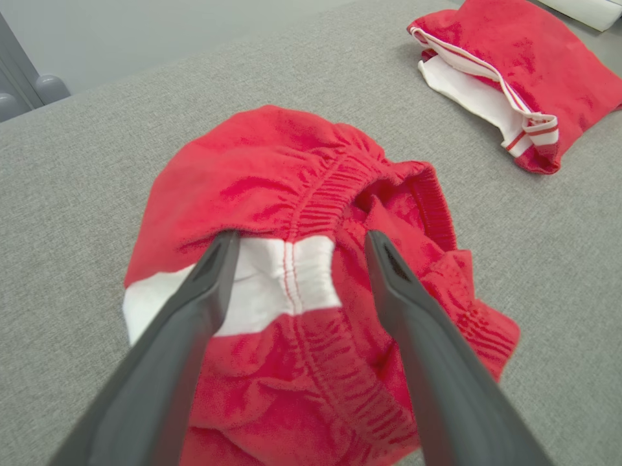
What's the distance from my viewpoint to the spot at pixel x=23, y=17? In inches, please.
15.2 inches
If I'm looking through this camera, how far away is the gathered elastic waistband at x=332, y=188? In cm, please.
12.3 centimetres
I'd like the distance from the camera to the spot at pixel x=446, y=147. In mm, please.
255 millimetres
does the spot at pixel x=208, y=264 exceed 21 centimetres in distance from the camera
no
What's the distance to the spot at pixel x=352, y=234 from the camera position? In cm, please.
12.5 centimetres
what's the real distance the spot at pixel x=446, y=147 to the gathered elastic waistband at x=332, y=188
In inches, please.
6.8 inches
